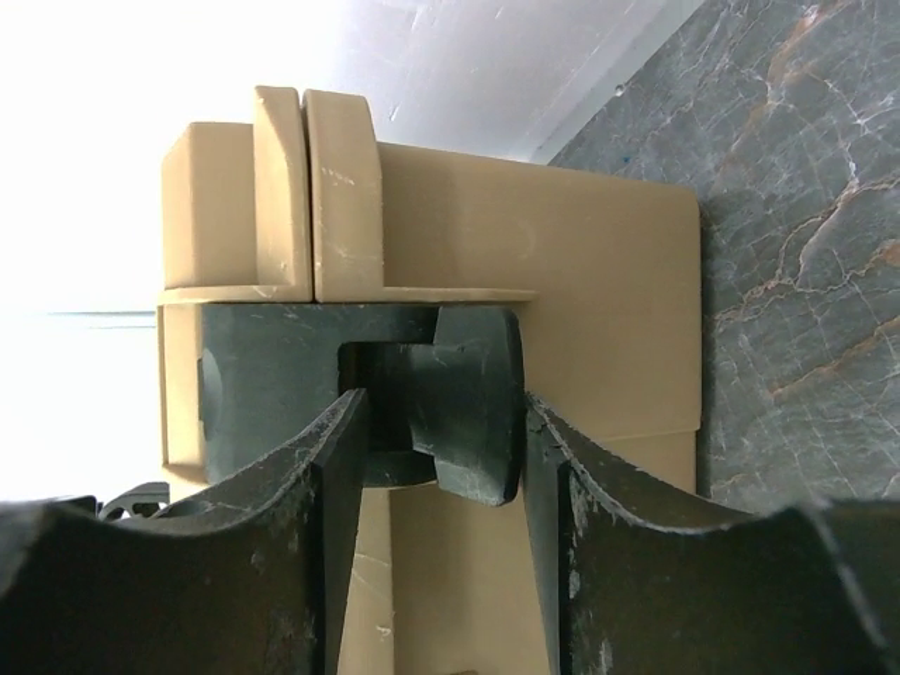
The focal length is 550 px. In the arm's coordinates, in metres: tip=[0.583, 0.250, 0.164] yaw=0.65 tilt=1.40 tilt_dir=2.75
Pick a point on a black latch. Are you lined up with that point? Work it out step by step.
Black latch: pixel (457, 408)
Going straight down, the gripper lands at: (439, 404)
Gap right in the picture ≈ 0.010 m
Gap up in the picture ≈ -0.001 m
Picture right, in the arm's axes = (cos(yaw), sin(yaw)) = (cos(0.65), sin(0.65)) = (0.796, 0.605)
Picture up, in the arm's axes = (-sin(yaw), cos(yaw)) = (-0.605, 0.796)
Move = gap right × picture right + gap up × picture up = 0.010 × (0.796, 0.605) + (-0.001) × (-0.605, 0.796) = (0.009, 0.005) m
Target = tip + move = (0.583, 0.250) + (0.009, 0.005) = (0.592, 0.255) m
Length of the move = √(0.009² + 0.005²) = 0.010 m
Lined up (within 0.02 m)? 0.010 < 0.02, so yes
